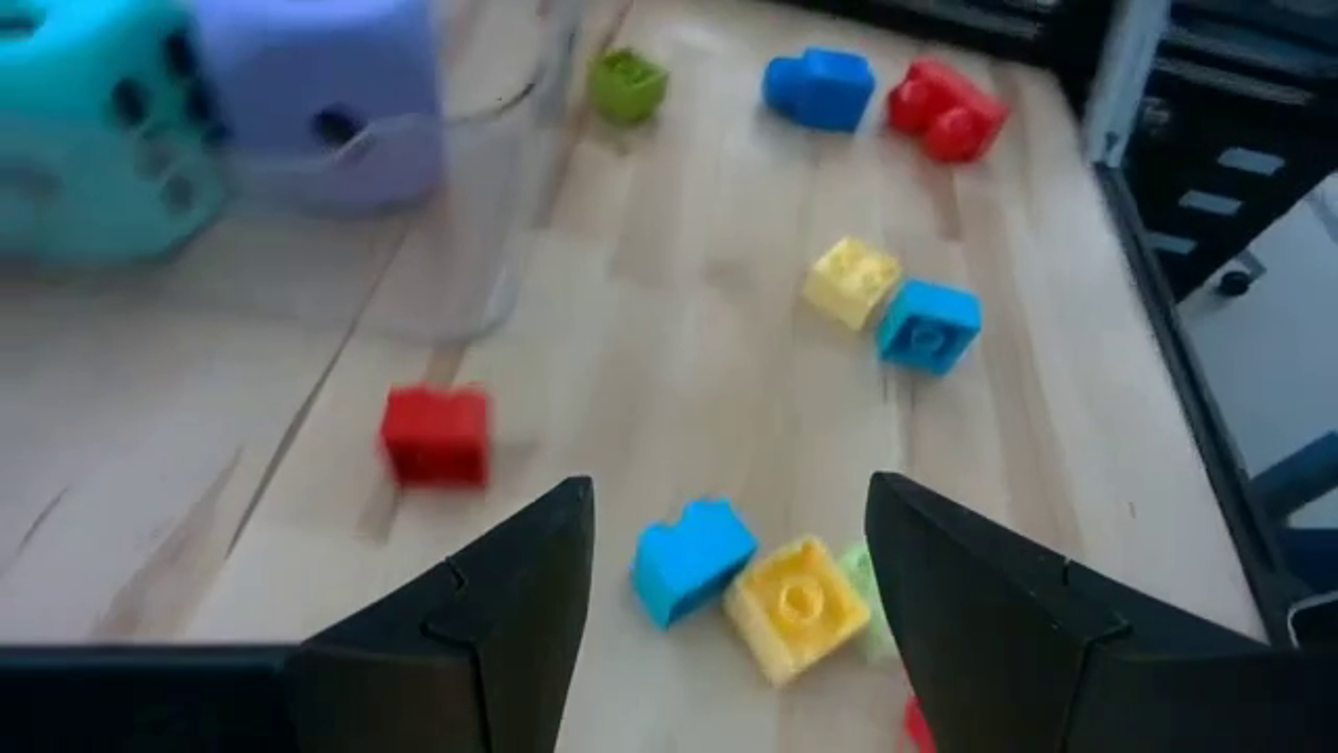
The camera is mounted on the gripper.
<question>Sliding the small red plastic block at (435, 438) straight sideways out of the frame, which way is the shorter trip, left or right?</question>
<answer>Left</answer>
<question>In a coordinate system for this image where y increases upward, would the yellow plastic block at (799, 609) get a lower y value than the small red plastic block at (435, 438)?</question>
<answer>Yes</answer>
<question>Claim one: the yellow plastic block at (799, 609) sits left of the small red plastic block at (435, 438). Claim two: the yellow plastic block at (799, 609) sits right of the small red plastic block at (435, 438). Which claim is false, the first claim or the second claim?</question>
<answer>The first claim</answer>
